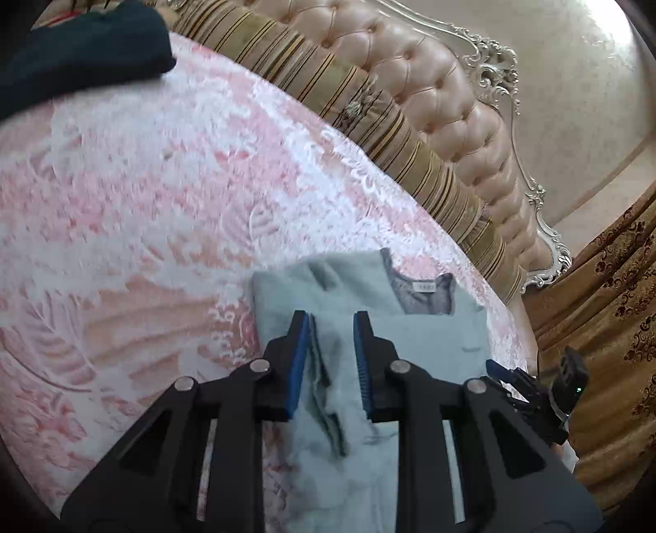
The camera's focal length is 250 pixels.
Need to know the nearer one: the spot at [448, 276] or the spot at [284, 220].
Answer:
The spot at [284, 220].
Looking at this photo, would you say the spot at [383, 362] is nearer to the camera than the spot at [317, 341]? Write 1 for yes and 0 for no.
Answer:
1
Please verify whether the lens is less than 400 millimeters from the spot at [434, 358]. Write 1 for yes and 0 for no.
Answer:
1
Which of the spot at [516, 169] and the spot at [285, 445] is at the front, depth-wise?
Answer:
The spot at [285, 445].
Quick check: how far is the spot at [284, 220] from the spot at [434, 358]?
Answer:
172 millimeters.
